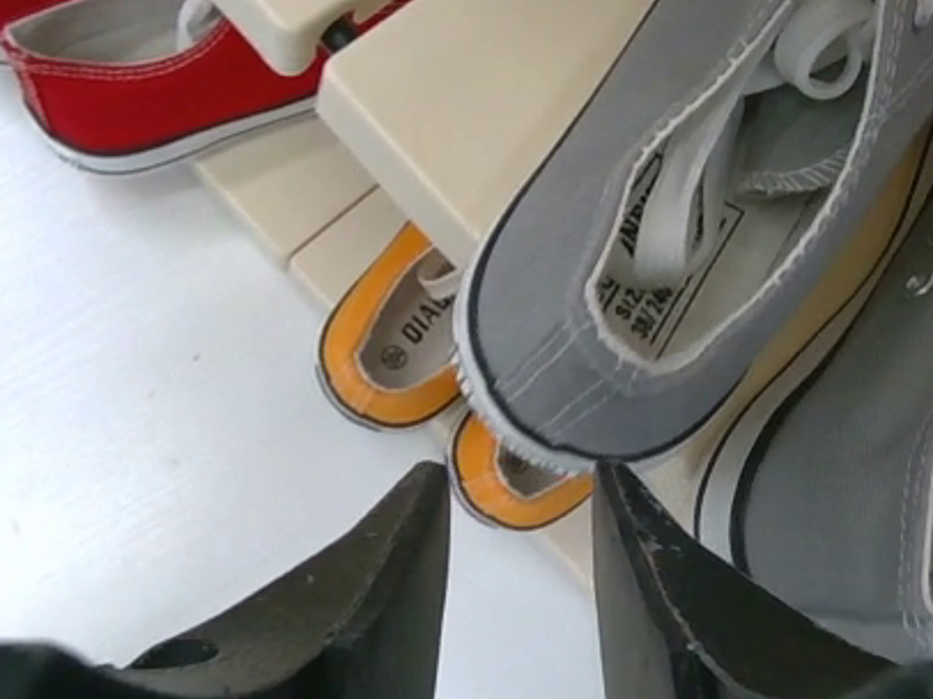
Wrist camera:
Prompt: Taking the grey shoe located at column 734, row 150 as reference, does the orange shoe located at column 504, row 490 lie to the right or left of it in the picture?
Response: Left

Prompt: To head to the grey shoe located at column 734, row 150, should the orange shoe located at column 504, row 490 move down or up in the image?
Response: Up

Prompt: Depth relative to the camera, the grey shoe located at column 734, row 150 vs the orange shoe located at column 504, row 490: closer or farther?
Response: Closer

